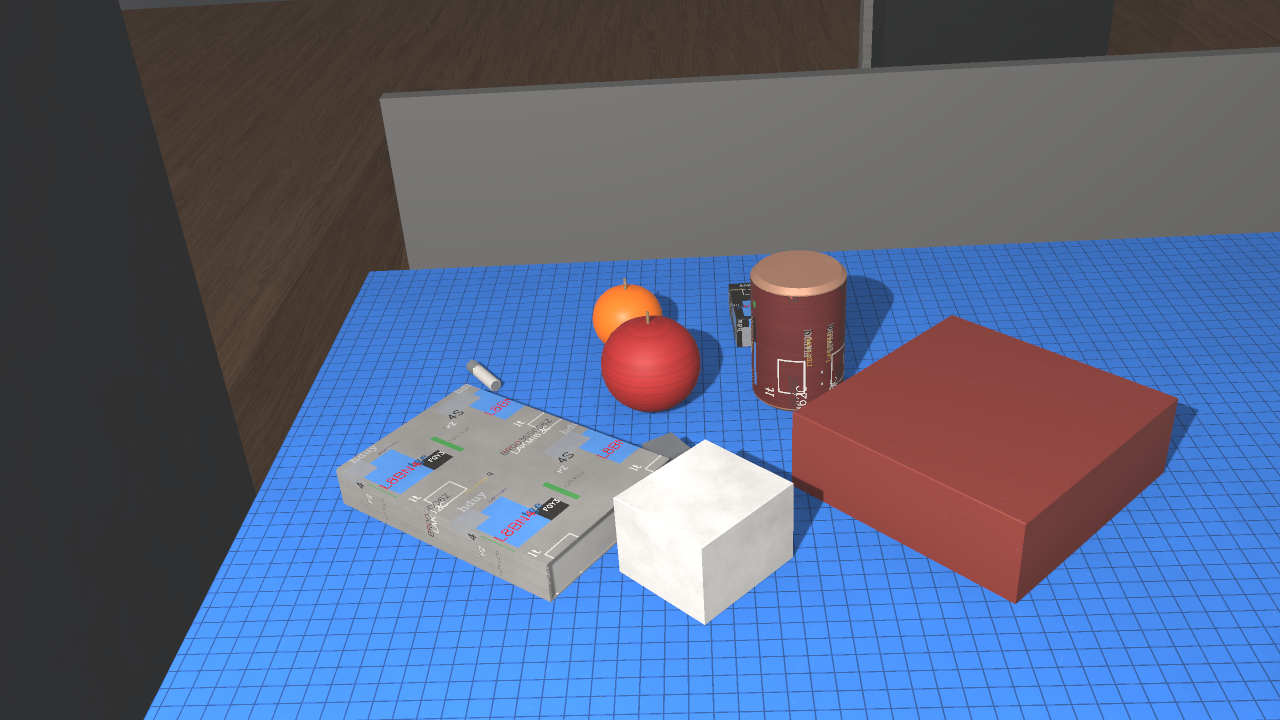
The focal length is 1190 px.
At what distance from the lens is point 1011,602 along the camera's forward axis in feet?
2.449

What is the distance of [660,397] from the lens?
36.43 inches

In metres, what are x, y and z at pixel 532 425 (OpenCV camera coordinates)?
(-0.081, 0.049, 0.897)

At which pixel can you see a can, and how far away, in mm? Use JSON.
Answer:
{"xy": [797, 327], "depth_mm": 904}

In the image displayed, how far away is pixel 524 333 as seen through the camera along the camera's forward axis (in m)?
1.087

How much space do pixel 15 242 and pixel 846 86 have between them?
831 mm

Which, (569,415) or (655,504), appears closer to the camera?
(655,504)

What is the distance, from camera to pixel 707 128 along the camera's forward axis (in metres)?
1.334

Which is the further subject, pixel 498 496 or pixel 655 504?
pixel 498 496

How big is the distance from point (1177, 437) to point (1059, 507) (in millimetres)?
206

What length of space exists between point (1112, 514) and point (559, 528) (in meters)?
0.373

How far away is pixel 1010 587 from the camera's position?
74.1 cm

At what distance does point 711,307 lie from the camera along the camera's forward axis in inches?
43.61

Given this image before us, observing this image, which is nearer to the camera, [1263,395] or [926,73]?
[1263,395]

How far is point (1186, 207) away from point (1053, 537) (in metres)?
0.772

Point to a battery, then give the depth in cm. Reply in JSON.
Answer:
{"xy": [483, 375], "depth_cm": 100.8}

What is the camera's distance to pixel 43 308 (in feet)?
3.133

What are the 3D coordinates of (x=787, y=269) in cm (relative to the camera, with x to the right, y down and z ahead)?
(11.4, -7.0, 92.0)

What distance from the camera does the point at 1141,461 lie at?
0.811 m
